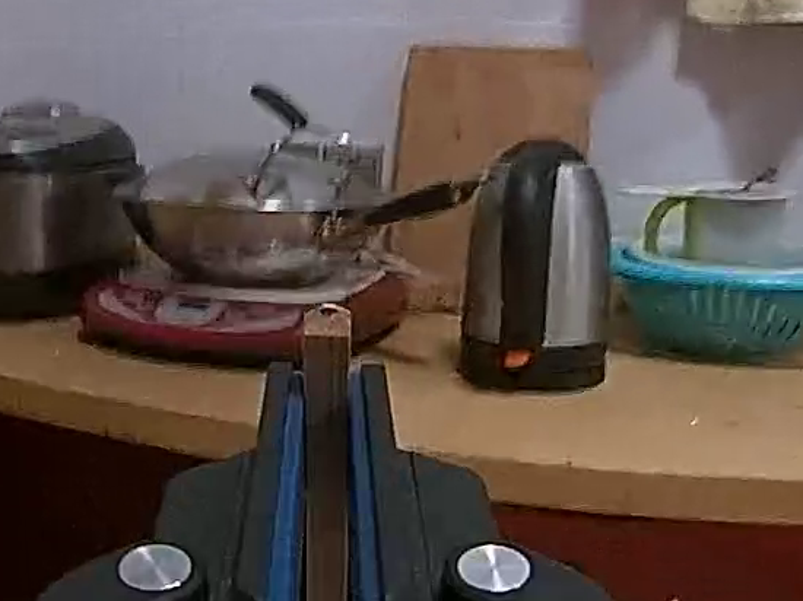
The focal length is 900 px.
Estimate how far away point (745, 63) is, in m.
1.11
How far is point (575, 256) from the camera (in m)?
0.81
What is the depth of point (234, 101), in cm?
136.5
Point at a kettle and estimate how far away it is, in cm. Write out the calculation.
Position in the image: (533, 326)
Edges: (467, 261), (609, 268)
Span in pixels = √((609 - 467)² + (268 - 261)²) = 142 px
Physical span ≈ 13.8 cm
Distance = focal length · physical span / span in pixels = 900 · 13.8 / 142 = 87.5 cm
